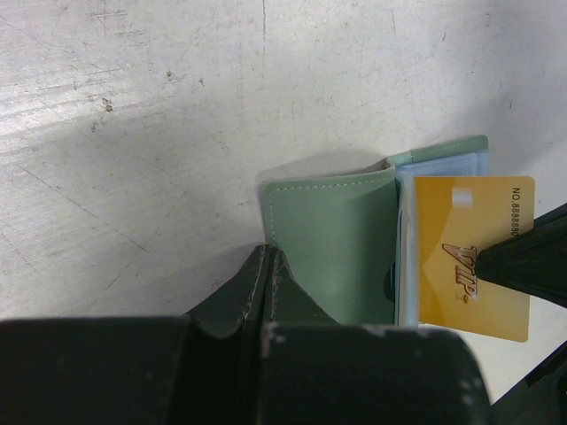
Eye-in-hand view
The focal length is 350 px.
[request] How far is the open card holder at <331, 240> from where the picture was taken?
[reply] 0.165 metres.
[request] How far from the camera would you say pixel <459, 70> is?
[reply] 0.189 metres.
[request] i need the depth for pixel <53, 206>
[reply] 0.114 metres.
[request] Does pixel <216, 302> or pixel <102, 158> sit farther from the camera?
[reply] Pixel <102, 158>.
